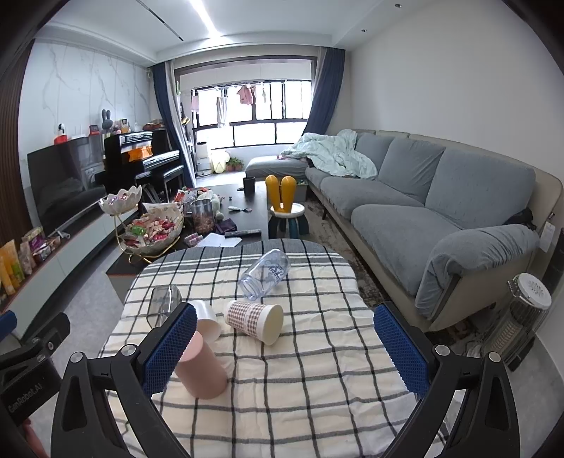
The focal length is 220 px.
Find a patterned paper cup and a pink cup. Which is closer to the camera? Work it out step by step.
Patterned paper cup: pixel (261, 322), depth ≈ 32.5 cm
Pink cup: pixel (198, 369), depth ≈ 22.4 cm
Compare the depths: 22.4 < 32.5
Closer to the camera: pink cup
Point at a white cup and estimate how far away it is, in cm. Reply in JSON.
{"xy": [208, 326], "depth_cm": 33.5}
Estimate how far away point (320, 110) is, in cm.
290.2
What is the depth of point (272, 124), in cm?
428.8
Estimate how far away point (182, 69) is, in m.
2.392
